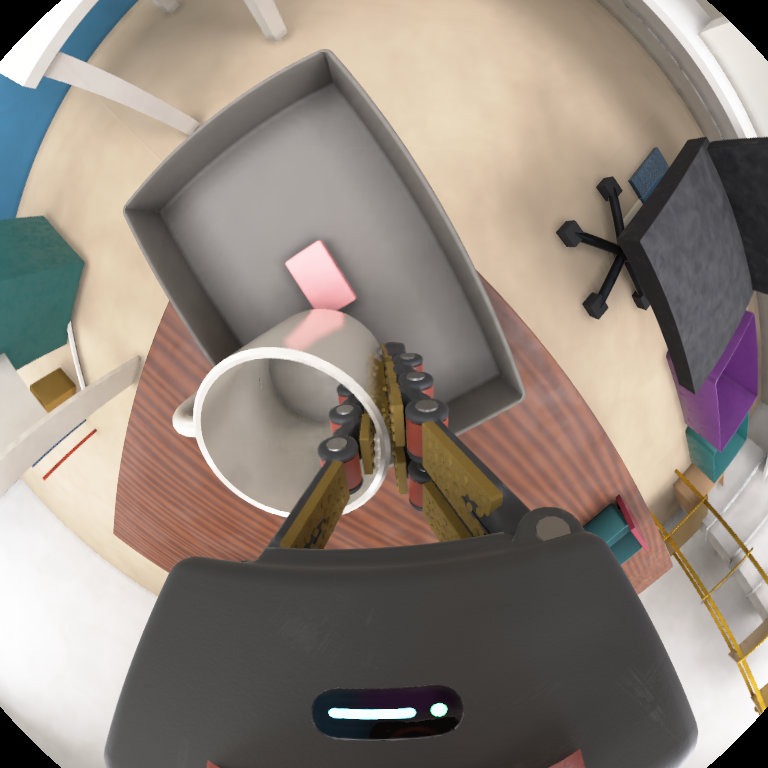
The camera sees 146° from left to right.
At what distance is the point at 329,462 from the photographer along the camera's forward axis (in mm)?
99

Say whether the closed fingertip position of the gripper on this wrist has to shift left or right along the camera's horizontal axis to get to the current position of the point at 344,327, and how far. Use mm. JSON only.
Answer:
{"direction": "left", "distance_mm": 19}

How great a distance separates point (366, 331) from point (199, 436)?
0.11 m

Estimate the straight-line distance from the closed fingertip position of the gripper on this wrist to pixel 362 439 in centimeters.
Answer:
6.1

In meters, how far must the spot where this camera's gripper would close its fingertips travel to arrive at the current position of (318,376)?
0.06

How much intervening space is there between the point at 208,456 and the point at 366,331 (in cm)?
11.5

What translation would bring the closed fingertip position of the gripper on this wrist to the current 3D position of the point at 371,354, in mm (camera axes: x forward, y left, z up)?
(-13, 5, 19)

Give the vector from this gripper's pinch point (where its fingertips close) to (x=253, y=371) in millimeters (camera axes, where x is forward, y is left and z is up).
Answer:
(5, 78, 11)

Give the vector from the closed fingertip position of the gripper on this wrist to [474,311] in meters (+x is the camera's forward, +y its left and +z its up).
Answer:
(0.047, -0.070, 0.058)

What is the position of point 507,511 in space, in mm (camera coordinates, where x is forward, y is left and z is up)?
(62, -29, -30)

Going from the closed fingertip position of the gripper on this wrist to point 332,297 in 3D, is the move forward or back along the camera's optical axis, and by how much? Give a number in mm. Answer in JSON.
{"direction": "forward", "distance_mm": 33}

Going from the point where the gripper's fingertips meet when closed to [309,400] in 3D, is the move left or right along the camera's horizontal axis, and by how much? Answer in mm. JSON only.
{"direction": "left", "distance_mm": 52}

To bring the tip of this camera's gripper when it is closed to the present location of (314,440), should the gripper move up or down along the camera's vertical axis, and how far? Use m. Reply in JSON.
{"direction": "down", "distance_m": 0.034}

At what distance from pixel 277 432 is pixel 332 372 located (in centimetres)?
10.1

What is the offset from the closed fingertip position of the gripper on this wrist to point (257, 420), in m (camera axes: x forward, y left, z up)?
(0.006, 0.077, -0.019)

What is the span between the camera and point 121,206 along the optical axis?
0.74m

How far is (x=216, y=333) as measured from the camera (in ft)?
0.66

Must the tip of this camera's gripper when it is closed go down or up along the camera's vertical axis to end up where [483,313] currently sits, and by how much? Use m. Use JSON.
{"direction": "up", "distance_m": 0.051}

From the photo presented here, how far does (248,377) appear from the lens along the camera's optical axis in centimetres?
16.7

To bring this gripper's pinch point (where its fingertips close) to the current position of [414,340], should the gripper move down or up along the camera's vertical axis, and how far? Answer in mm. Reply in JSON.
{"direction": "up", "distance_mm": 37}
